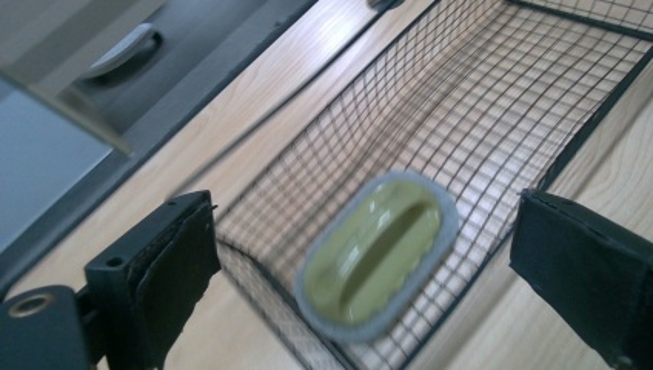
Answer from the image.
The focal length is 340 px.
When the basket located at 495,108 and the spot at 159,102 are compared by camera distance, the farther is the spot at 159,102.
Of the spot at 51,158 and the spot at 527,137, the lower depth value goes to the spot at 527,137.
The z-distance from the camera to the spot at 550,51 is 299 millimeters.
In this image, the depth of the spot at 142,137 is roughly 1339 millimeters.
